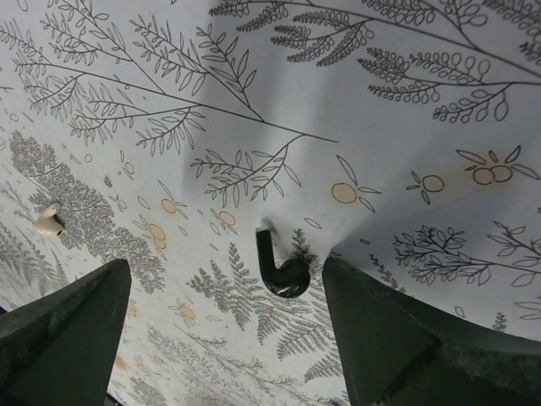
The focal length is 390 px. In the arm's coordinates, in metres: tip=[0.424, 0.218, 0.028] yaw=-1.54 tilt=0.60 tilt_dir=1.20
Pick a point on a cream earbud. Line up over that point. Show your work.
Cream earbud: at (48, 227)
Spot straight below the gripper: (252, 237)
Offset right in the picture ≈ -0.152 m
Offset up in the picture ≈ -0.055 m (as if seen from straight overhead; perspective puts the point's pixel above the landing spot)
Picture right, in the arm's axes = (cos(yaw), sin(yaw)) = (cos(-1.54), sin(-1.54)) = (0.031, -1.000)
Picture up, in the arm's axes = (-sin(yaw), cos(yaw)) = (1.000, 0.031)
Move = offset right × picture right + offset up × picture up = -0.152 × (0.031, -1.000) + (-0.055) × (1.000, 0.031) = (-0.060, 0.150) m
Goal = tip + move = (0.424, 0.218) + (-0.060, 0.150) = (0.364, 0.368) m
Length of the move = √((-0.060)² + 0.150²) = 0.162 m
Lined up before moving (within 0.02 m)? 0.162 ≥ 0.02, so no
